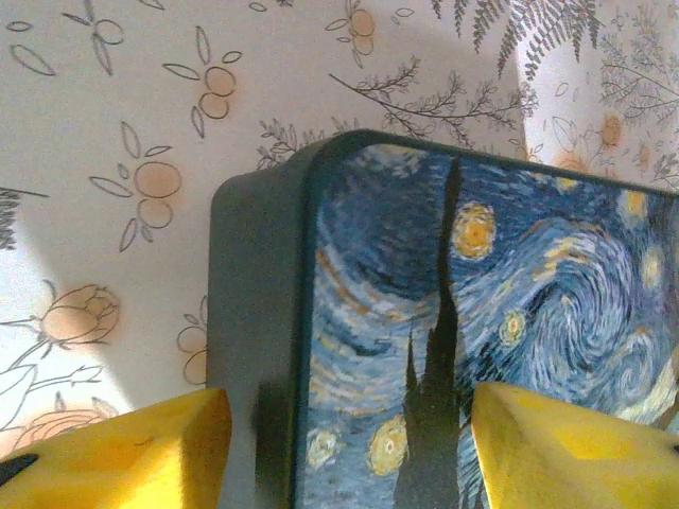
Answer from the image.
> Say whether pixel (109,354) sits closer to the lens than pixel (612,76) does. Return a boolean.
True
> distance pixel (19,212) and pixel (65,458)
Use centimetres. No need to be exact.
7
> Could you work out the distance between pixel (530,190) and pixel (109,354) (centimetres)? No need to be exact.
12
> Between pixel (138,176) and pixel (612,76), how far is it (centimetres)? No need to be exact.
27
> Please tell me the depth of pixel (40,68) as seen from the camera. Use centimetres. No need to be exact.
11
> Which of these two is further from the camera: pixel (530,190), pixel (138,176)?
pixel (138,176)
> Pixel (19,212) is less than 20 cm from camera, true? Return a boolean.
True
